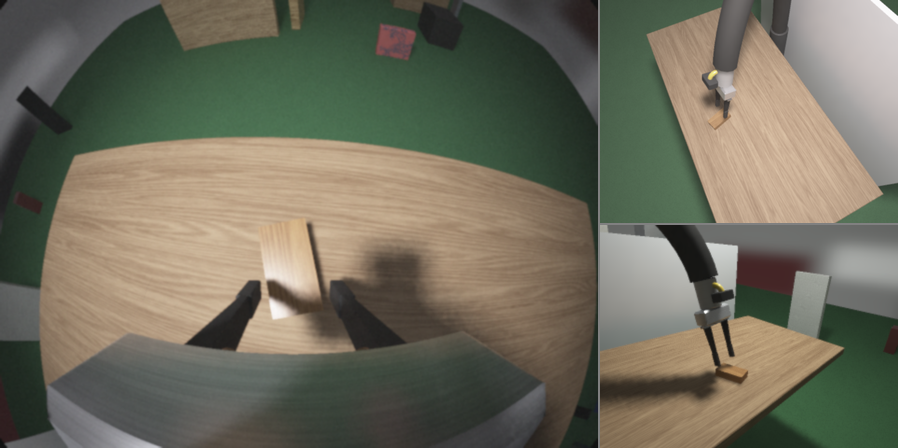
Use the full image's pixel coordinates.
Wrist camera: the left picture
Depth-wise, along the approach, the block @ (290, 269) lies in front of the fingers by 28 mm.
